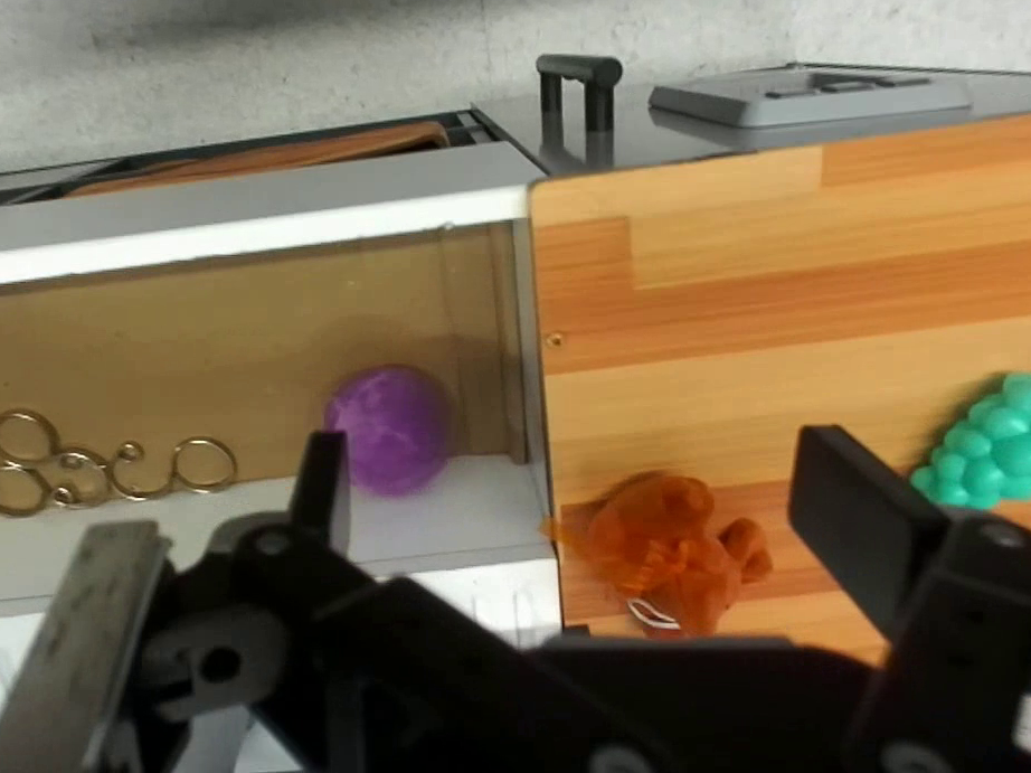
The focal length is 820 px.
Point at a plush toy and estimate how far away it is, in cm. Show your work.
Pixel: (662, 550)
Endpoints: (606, 491), (732, 605)
Apparent span = √((732 - 606)² + (605 - 491)²) = 170 px
Real span ≈ 6.6 cm
Distance = focal length · real span / apparent span = 820 · 6.6 / 170 = 31.8 cm
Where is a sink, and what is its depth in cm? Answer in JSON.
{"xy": [160, 247], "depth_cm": 32.7}
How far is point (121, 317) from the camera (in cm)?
41.8
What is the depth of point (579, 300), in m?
0.322
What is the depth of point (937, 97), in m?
0.392
